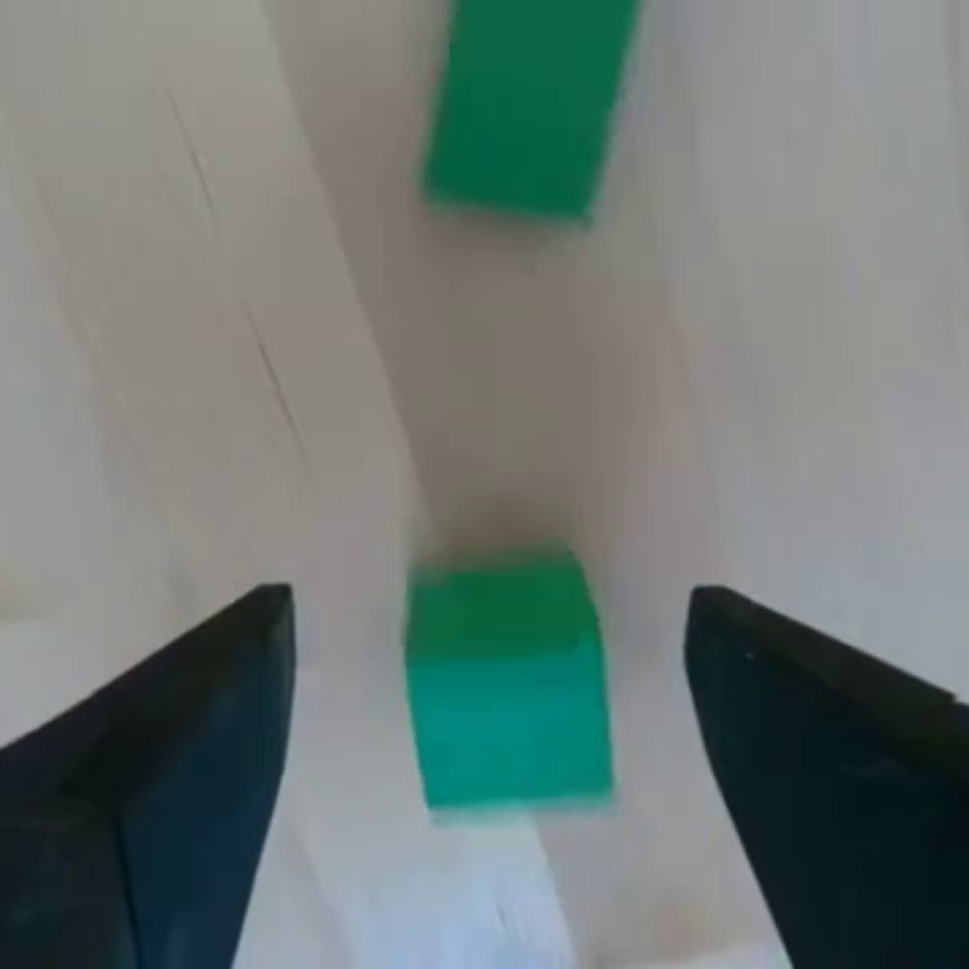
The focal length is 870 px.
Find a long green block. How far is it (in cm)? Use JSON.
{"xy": [528, 106], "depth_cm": 12.1}
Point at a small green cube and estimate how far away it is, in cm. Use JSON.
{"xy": [504, 679], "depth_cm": 12.4}
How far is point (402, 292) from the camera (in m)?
0.142
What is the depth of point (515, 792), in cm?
12.9
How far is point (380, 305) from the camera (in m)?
0.143
